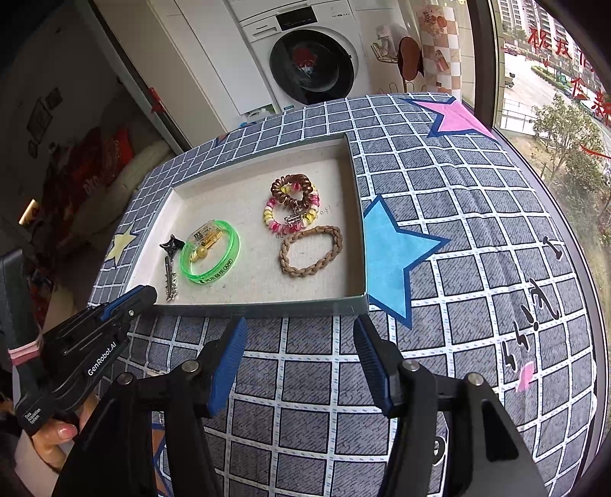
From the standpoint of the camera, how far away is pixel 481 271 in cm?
15.2

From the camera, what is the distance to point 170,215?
13.19 inches

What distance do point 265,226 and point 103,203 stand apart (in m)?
1.336

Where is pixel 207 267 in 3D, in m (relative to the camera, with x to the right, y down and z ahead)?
(-0.102, 0.008, 0.249)

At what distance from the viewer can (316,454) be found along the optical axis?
0.415 ft

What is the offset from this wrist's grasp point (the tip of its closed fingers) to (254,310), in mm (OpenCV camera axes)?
(-35, 2, 49)

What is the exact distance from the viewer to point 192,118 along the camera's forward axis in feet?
3.155

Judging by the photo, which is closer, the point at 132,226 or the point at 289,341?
the point at 289,341

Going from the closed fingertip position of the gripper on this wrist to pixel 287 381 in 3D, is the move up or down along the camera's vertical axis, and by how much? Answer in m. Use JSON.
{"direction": "down", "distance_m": 0.056}

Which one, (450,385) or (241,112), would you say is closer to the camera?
(450,385)

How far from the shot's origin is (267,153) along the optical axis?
286mm

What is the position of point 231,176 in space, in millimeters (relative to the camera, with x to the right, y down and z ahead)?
(-97, -123, 316)

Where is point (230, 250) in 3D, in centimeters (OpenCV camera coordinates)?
(-7.0, -1.1, 23.4)

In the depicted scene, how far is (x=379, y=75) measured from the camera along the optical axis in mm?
956

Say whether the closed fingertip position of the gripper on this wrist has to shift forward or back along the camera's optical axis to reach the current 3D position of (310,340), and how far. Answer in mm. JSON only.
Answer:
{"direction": "forward", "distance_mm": 48}

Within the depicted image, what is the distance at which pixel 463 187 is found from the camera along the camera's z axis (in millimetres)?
196

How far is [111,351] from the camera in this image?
110 mm

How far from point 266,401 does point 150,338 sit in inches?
6.63

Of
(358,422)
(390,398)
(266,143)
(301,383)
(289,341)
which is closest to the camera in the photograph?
(390,398)

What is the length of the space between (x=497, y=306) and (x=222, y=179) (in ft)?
1.202

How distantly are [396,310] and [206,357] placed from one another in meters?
0.140

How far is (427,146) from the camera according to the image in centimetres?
24.4

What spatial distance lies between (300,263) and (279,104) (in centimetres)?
141.2

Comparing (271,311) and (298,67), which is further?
(298,67)

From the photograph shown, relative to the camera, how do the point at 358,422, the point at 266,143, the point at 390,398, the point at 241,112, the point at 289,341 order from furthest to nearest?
the point at 241,112
the point at 266,143
the point at 289,341
the point at 358,422
the point at 390,398

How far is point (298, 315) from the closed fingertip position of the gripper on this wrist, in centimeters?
5.1

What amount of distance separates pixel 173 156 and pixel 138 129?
39.1 cm
